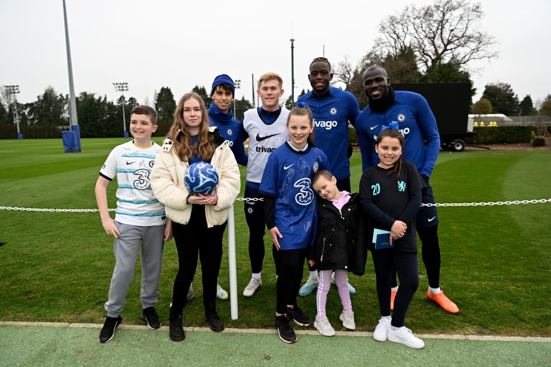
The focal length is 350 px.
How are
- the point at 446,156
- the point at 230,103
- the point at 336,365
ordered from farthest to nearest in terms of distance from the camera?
the point at 446,156 → the point at 230,103 → the point at 336,365

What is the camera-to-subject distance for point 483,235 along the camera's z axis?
5.87m

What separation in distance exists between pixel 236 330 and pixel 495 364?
1.99 meters

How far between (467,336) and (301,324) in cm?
138

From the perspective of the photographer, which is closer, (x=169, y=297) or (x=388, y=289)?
(x=388, y=289)

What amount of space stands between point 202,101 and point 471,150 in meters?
27.9

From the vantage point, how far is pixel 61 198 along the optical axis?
9.12m

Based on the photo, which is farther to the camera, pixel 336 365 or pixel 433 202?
pixel 433 202

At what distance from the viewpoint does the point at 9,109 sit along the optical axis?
253ft

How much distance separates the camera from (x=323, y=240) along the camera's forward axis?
9.62 feet

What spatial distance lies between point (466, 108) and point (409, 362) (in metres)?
26.5

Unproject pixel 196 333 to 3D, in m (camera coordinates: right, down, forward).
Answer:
(-0.67, 1.28, 2.99)

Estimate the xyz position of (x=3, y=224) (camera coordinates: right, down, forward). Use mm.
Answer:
(-5329, 805, 6836)

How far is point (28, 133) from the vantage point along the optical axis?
59062 mm

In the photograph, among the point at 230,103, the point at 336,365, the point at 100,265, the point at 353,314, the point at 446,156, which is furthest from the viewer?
the point at 446,156

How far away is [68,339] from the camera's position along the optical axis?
2.89 m

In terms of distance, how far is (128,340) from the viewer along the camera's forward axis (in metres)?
2.89

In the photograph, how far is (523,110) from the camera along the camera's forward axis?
72.6 metres

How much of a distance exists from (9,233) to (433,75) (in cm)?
3151

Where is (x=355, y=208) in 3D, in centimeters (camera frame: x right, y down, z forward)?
(68, 22, 297)

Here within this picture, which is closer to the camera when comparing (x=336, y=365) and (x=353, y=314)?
(x=336, y=365)

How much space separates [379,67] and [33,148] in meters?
35.0

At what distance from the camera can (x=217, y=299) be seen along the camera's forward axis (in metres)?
3.78
